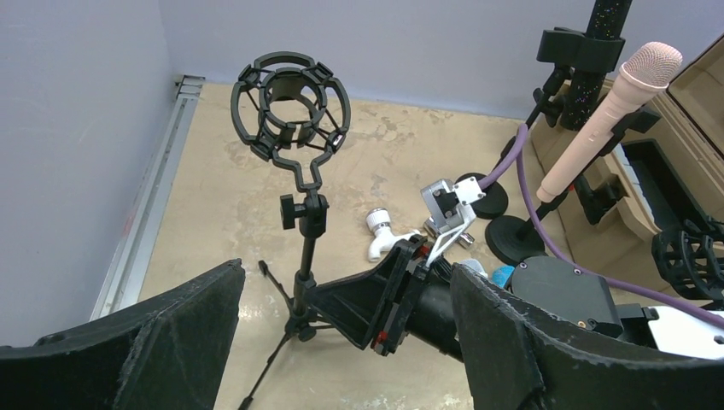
forward reach from fingertips to the pink microphone @ 602,120: 0.279 metres
TCP to the empty tripod stand @ 309,257 along tool axis: 0.108 metres
the pink microphone @ 602,120 left/right of gripper: right
